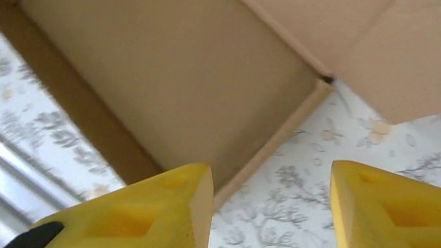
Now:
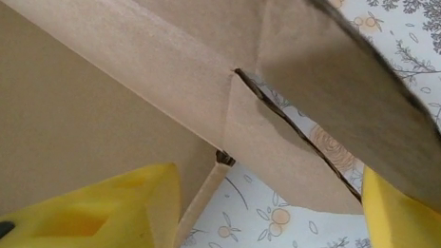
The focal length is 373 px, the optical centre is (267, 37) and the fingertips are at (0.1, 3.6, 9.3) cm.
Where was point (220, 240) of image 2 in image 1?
[322, 142]
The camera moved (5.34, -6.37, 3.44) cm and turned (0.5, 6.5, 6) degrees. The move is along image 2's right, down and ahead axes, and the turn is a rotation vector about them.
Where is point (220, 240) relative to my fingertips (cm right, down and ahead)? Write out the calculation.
In image 1: (322, 142)
Lens distortion: small
With the camera's turn undone = (322, 142) rotated by (-0.5, -6.5, -6) degrees = (290, 140)
Shift in y = 140 - 240 = -100 px
Pixels from centre = 140 - 37 = 103 px
Depth = (focal length * move down - pixels from centre * move ahead) / shift = (373 * (-6.37) - 103 * 3.44) / (-100) = (-2376.01 - 354.32) / (-100) = -2730.33 / (-100) = 27.3 cm
Right of the camera: about -3.5 cm
Down from the camera: about 15.1 cm
Offset = (right, down, depth) - fingertips = (-3.5, 15.1, 27.3) - (0.1, 3.6, 9.3) = (-3.6, 11.5, 18.0) cm
If I closed now, would that point be between the fingertips? no
